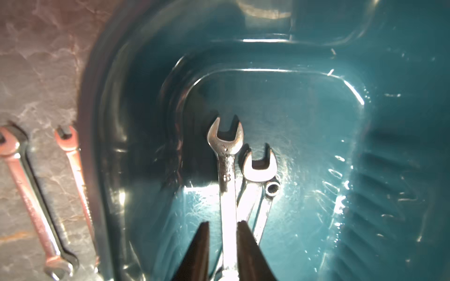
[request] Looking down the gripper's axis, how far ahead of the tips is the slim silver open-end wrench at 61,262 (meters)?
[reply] 0.013
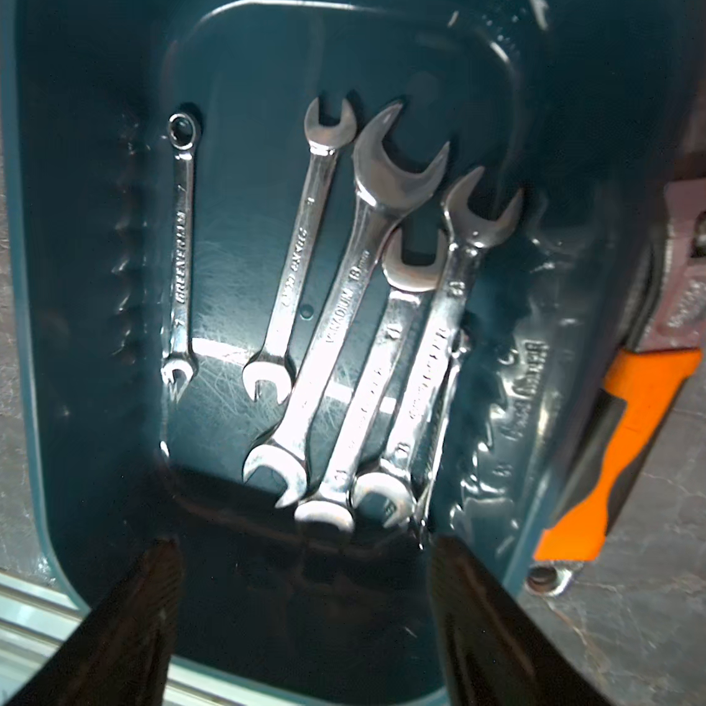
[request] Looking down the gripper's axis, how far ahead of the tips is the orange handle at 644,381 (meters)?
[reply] 0.069
